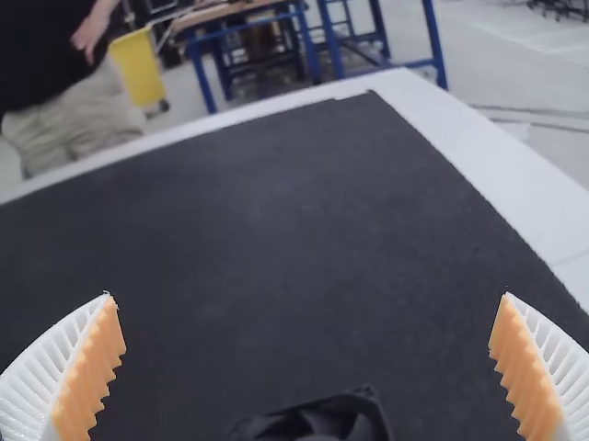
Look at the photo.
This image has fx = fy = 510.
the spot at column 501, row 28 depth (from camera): 510.0 cm
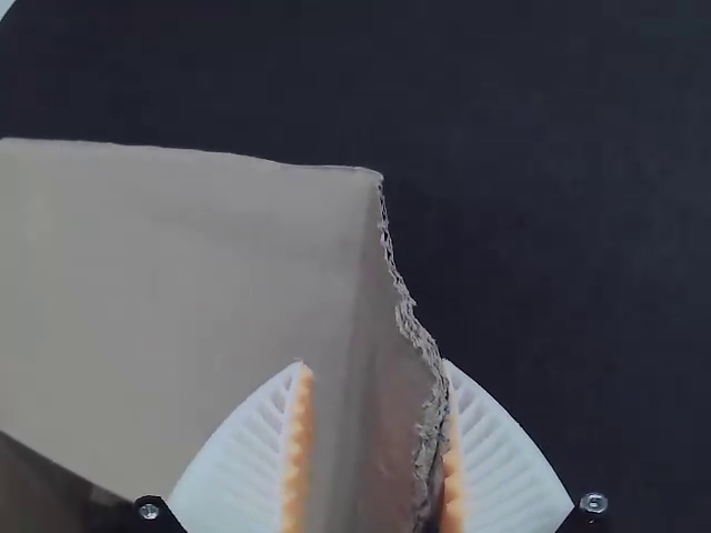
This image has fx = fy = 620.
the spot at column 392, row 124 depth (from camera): 34.2 cm
